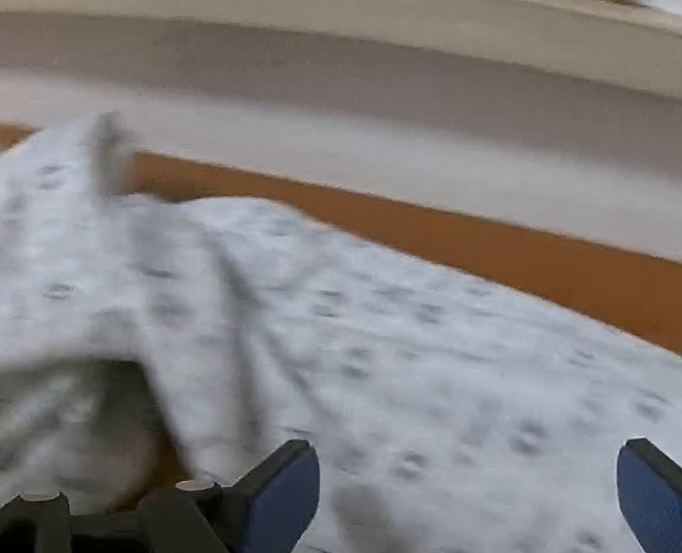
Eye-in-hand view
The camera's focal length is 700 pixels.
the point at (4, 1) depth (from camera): 31.1 centimetres
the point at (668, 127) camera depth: 27.0 centimetres
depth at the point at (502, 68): 28.5 centimetres
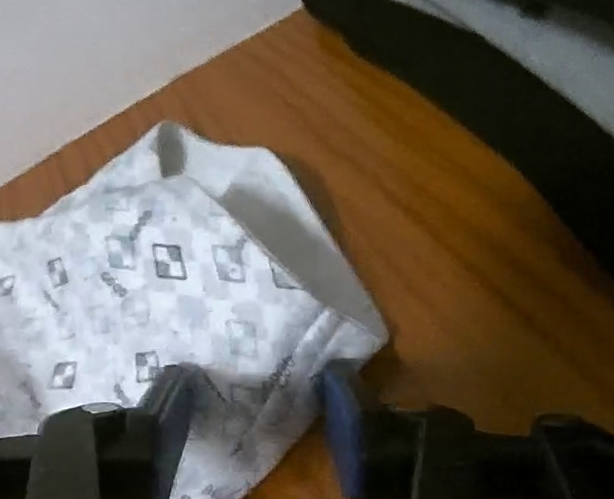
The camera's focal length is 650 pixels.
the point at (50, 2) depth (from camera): 27.6 centimetres
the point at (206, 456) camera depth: 14.4 centimetres
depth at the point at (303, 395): 14.7 centimetres
